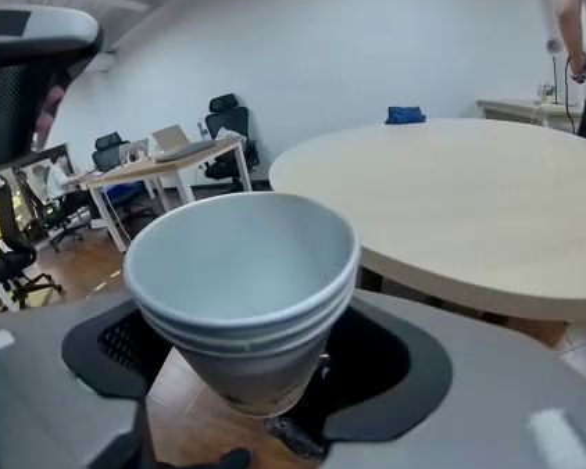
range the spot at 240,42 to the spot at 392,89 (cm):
154.2
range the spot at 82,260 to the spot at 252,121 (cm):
233.4
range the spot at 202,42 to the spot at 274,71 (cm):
92.4
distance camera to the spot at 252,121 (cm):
197.0
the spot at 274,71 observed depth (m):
1.616
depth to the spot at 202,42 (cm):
148.0
